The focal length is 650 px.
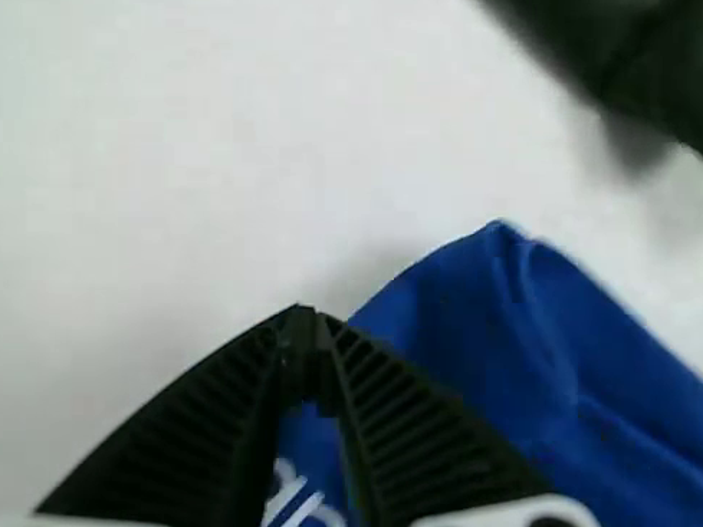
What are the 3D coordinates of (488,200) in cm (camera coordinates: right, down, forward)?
(4.0, -1.9, 19.1)

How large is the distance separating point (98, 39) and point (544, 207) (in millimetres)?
150

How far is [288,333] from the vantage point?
4.75 inches

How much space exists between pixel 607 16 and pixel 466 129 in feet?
0.160

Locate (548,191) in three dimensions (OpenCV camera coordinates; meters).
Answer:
(0.057, -0.021, 0.189)

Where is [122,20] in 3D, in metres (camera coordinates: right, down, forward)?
(-0.074, -0.078, 0.207)

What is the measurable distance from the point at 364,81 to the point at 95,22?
90 mm

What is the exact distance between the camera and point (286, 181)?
0.645 feet

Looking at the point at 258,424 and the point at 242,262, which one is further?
the point at 242,262

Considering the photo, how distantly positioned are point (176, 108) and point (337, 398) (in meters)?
0.127

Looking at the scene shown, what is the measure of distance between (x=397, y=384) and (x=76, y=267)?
13.1 centimetres

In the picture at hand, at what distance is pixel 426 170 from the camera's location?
7.61 inches

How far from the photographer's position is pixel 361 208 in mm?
194

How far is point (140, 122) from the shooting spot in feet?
0.664

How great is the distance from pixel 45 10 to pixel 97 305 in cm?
9.9

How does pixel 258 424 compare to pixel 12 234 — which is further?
pixel 12 234

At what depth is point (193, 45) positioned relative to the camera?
0.204 meters

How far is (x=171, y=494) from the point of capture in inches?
3.37

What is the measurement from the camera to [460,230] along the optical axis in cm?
19.0

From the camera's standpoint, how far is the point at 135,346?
19.5cm
